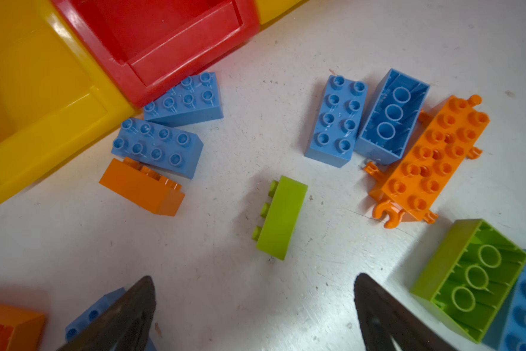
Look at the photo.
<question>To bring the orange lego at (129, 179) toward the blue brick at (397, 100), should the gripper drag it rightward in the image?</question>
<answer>yes</answer>
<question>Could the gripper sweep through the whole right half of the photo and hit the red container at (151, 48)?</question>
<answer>no</answer>
